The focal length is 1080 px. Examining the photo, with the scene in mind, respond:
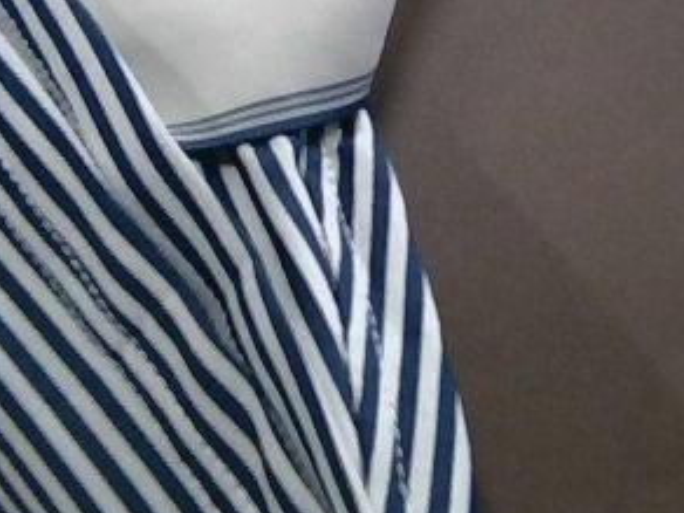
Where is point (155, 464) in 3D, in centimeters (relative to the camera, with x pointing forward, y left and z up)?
(18.4, 3.2, -3.5)

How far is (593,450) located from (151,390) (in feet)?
0.249

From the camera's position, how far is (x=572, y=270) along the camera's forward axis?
186 mm

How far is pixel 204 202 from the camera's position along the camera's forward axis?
185mm

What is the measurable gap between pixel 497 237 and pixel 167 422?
0.214 ft

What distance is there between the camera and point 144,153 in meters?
0.187

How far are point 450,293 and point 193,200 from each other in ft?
0.155

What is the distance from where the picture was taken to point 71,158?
19.1cm

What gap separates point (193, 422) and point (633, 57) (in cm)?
9.9

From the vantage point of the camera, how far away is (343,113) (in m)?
0.190

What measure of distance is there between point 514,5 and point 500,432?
2.95 inches

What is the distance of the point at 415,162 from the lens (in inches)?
7.53

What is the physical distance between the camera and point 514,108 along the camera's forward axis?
0.190m

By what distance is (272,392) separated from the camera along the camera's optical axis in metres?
0.182

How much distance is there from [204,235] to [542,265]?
0.058m

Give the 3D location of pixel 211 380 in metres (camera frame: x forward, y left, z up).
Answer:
(0.188, 0.022, -0.021)

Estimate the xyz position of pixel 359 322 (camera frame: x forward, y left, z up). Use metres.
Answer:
(0.183, -0.003, -0.011)

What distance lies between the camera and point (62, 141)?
0.191 meters
